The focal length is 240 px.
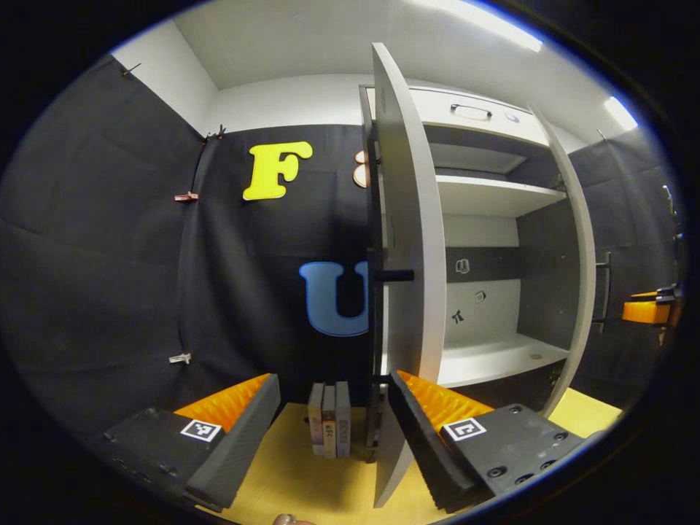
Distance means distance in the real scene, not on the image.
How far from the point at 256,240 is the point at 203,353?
0.570 m

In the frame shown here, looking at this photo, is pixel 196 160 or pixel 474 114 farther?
pixel 196 160

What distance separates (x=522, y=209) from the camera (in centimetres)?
53.9

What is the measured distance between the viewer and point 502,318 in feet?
2.081

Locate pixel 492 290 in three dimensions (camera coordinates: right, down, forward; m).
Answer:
(0.456, 0.099, 0.640)

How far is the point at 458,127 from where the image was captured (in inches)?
16.71

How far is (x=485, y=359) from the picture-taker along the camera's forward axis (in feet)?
1.543

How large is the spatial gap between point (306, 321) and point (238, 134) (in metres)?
1.039

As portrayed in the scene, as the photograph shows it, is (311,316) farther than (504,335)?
Yes

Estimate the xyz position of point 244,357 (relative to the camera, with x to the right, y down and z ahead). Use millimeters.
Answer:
(-422, 441, 805)

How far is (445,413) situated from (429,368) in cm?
5.8

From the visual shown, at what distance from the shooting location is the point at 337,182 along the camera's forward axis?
91.9 centimetres

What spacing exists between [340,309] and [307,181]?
0.606m

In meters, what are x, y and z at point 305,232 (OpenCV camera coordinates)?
(-0.170, -0.130, 0.884)

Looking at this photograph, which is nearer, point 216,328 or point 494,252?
point 494,252

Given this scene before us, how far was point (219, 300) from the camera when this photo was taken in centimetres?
79.9

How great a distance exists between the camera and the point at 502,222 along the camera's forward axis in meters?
0.647

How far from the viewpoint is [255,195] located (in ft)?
2.820

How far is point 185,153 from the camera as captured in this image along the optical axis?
693 millimetres

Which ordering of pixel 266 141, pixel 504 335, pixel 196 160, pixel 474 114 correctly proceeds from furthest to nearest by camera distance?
pixel 266 141
pixel 196 160
pixel 504 335
pixel 474 114

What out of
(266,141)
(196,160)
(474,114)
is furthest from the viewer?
(266,141)

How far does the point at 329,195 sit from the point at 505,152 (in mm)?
681

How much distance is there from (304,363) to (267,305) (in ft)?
1.026
